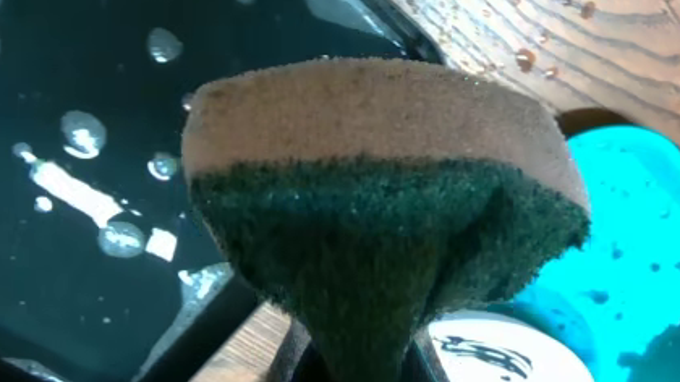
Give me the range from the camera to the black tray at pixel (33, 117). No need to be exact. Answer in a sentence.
Seen from the camera, the black tray at pixel (33, 117) lies at a depth of 0.23 m.
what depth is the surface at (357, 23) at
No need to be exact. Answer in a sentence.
Measured from the camera, the surface at (357, 23) is 0.22 m away.
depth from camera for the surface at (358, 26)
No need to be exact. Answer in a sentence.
In this image, the depth of the surface at (358, 26) is roughly 0.22 m.
